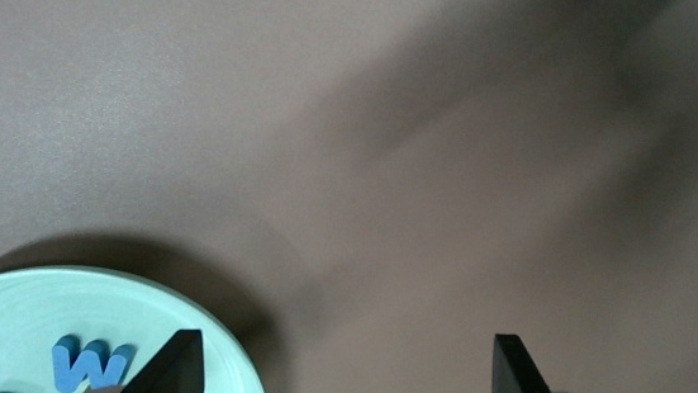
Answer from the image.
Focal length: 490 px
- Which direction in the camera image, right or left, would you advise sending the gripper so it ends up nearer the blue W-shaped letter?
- left
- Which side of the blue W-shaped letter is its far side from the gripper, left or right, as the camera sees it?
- left
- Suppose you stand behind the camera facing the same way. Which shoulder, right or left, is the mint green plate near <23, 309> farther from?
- right
